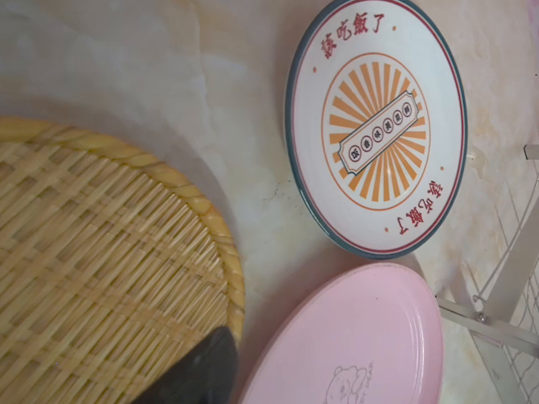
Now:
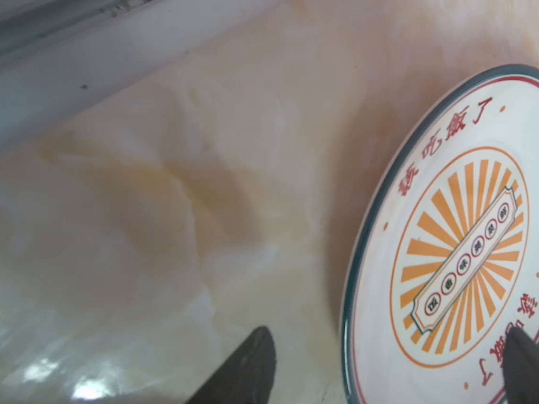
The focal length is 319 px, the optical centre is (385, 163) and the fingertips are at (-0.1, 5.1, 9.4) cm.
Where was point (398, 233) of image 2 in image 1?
[325, 85]
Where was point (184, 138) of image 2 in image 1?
out of view
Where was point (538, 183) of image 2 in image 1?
[433, 99]
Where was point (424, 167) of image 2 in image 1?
[340, 45]
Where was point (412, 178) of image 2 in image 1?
[332, 48]
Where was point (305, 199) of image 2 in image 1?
[264, 45]
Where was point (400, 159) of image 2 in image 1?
[317, 20]
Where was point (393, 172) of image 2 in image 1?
[313, 23]
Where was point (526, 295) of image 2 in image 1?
[434, 181]
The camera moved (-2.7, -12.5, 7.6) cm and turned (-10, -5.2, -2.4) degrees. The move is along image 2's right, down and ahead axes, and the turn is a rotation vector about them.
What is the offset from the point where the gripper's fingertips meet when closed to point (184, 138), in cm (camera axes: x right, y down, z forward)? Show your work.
In image 1: out of view, so can't triangulate
Estimated depth ≈ 9.6 cm
Right of the camera = (x - centre x) × depth / focal length = (184 - 385) × 9.6 / 319 = -6.0 cm
Down from the camera = (y - centre y) × depth / focal length = (138 - 163) × 9.6 / 319 = -0.8 cm
From the fingertips = (right, down, depth) - fingertips = (-6.0, -0.8, 9.6) - (-0.1, 5.1, 9.4) = (-5.9, -5.9, 0.2) cm
Is that point where the fingertips would close? no
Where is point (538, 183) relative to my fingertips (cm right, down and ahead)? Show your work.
In image 1: (433, 99)
Lens distortion: small
With the camera's turn undone = (433, 99) rotated by (10, 5.2, 2.4) degrees = (471, 39)
Shift in y = 39 - 183 = -144 px
Pixels from centre = 39 - 163 = -124 px
Depth = (focal length × move down - pixels from centre × move ahead) / shift = (319 × (-12.5) - (-124) × 7.6) / (-144) = (-3987.5 - (-942.4)) / (-144) = -3045.1 / (-144) = 21.1 cm
Right of the camera = (x - centre x) × depth / focal length = (538 - 385) × 21.1 / 319 = 10.1 cm
Down from the camera = (y - centre y) × depth / focal length = (183 - 163) × 21.1 / 319 = 1.3 cm
From the fingertips = (right, down, depth) - fingertips = (10.1, 1.3, 21.1) - (-0.1, 5.1, 9.4) = (10.2, -3.8, 11.7) cm
Is that point where the fingertips would close? no
